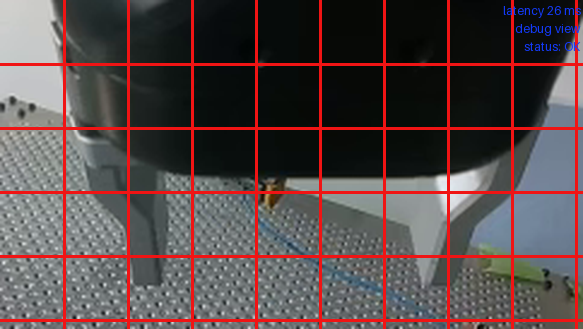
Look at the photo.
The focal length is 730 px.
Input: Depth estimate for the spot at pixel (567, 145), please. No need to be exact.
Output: 129 cm
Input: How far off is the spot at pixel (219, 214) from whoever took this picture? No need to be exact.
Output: 91 cm
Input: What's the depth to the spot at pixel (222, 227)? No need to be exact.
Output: 88 cm
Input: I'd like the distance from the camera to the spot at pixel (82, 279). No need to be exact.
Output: 71 cm
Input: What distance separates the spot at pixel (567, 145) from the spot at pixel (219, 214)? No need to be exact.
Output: 68 cm
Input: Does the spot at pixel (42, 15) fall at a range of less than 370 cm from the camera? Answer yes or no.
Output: Yes
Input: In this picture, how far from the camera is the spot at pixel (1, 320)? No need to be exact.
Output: 63 cm
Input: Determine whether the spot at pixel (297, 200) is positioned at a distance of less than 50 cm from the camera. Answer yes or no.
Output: No
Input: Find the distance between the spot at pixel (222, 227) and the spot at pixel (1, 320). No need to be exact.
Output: 31 cm
